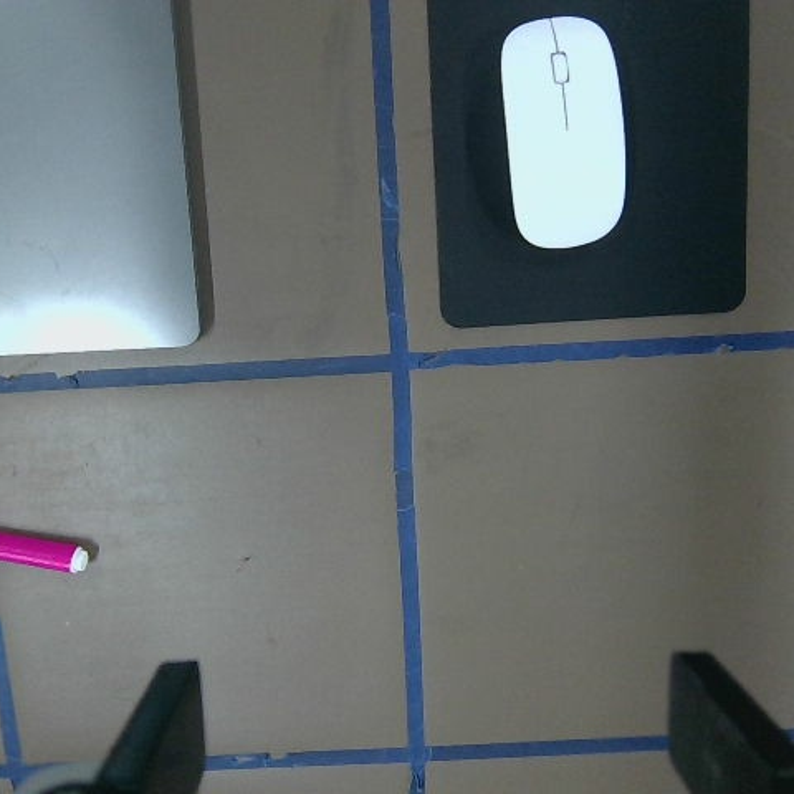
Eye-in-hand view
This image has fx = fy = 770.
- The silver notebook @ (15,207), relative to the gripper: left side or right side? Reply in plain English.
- With respect to the fingers, the silver notebook @ (15,207) is located on the left.
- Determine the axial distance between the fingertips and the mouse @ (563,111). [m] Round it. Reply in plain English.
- Counting only the direction the gripper points, the mouse @ (563,111) is ahead of the jaw tips by 0.24 meters.
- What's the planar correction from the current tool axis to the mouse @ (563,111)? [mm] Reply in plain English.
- The sideways and vertical offset from the gripper's axis to the mouse @ (563,111) is 80 millimeters to the right and 173 millimeters up.
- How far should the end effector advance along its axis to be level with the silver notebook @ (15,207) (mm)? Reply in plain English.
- Along the tool axis, the silver notebook @ (15,207) sits beyond the tool tip by 259 millimeters.
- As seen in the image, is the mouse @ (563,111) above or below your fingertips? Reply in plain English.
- The mouse @ (563,111) appears above the fingertips in the image.
